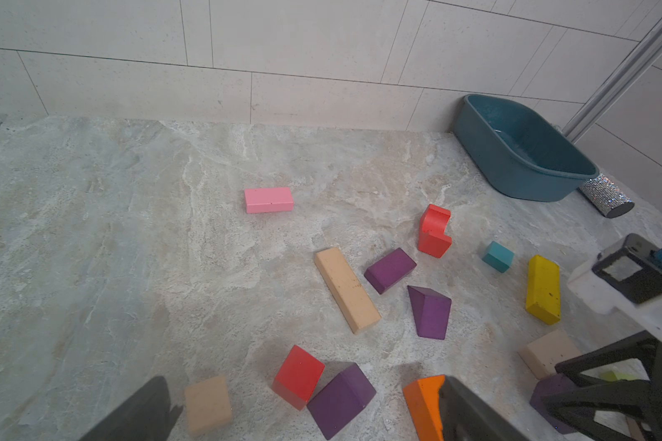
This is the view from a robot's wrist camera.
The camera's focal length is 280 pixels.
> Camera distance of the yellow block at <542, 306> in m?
Seen from the camera, the yellow block at <542, 306> lies at a depth of 0.317m.
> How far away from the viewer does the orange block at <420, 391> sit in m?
In camera coordinates, the orange block at <420, 391> has a depth of 0.227m.
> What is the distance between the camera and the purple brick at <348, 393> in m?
The camera sees the purple brick at <348, 393> at a depth of 0.215m.
